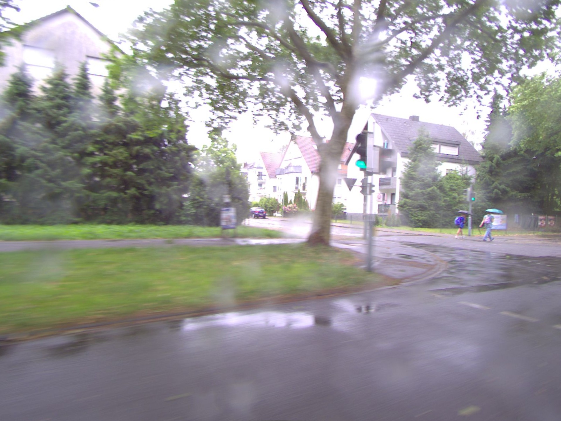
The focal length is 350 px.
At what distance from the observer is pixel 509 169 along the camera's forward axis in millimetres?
34669

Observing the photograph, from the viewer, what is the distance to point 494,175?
3513 centimetres

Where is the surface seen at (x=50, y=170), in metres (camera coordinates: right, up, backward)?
(-12.84, 2.13, -19.37)

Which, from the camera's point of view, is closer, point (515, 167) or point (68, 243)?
point (68, 243)

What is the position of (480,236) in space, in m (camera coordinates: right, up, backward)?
(11.41, -1.44, -19.58)

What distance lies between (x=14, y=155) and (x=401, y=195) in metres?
32.3

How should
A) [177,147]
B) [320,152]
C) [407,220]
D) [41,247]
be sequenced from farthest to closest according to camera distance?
[407,220] → [177,147] → [320,152] → [41,247]

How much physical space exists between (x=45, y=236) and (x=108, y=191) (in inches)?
385

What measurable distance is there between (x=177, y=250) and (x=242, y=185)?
584 inches

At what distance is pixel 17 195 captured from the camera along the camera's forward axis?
63.1 feet

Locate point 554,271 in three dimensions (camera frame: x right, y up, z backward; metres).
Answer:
(7.06, -1.52, -8.84)

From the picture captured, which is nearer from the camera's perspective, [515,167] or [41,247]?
[41,247]

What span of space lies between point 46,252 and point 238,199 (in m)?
15.5

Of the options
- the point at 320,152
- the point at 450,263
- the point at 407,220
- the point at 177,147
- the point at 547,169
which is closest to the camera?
the point at 450,263

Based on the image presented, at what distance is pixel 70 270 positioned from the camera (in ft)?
20.6

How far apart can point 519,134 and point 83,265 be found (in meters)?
36.0

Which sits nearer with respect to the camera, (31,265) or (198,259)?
(31,265)

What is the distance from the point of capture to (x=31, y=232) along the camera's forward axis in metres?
12.6

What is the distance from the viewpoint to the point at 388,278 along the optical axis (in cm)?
723

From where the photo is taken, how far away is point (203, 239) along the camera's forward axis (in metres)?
12.5

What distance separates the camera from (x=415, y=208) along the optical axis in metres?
32.3

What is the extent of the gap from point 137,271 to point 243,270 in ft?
6.47

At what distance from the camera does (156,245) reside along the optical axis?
31.9 feet
